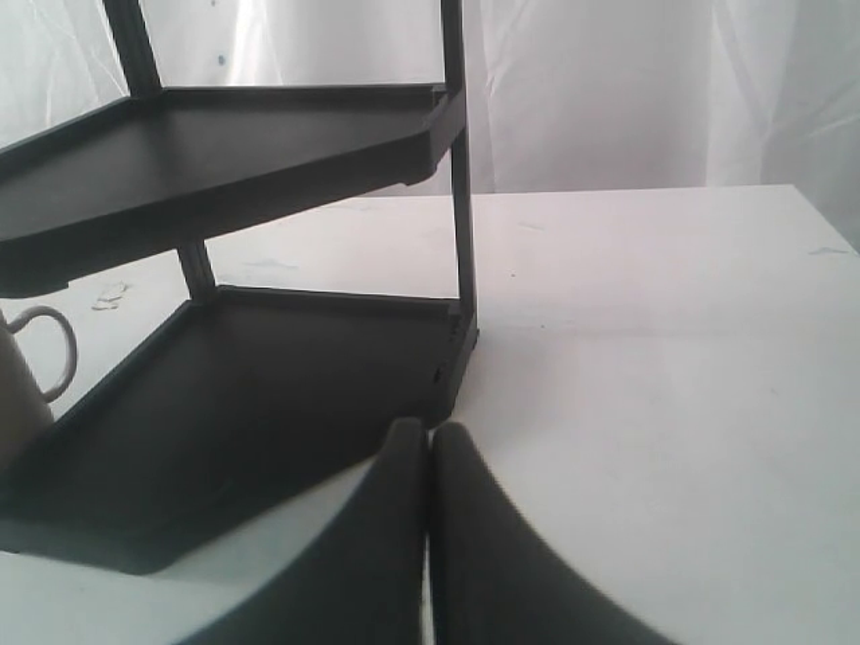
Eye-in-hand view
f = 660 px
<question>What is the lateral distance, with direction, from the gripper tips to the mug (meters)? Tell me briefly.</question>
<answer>The side offset from the fingertips to the mug works out to 0.227 m left.</answer>
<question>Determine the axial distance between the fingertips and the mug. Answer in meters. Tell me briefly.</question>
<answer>Looking down the gripper's axis, the fingertips are behind the mug by 0.235 m.</answer>
